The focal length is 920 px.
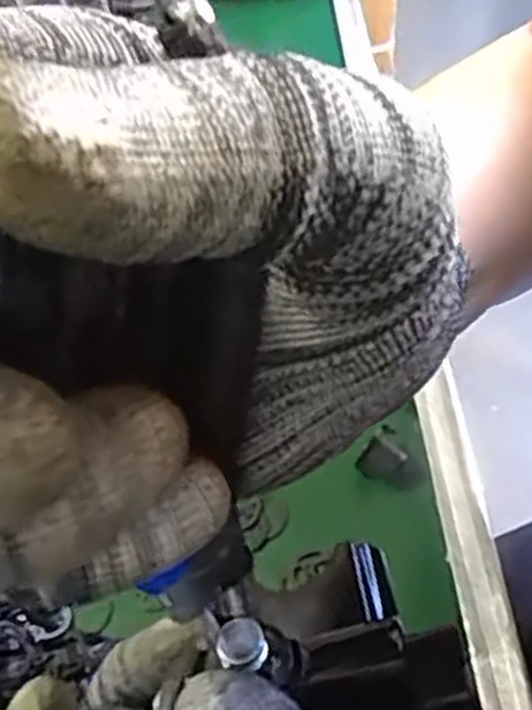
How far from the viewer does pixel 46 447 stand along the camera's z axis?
0.360ft

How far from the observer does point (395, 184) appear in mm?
117

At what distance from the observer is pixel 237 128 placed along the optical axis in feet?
0.332

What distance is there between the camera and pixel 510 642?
32.6 centimetres

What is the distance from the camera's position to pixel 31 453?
0.358 feet

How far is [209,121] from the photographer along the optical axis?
3.91 inches

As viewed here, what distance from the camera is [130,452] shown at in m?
0.129

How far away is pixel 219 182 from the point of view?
0.100 metres

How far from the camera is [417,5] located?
6.417 feet
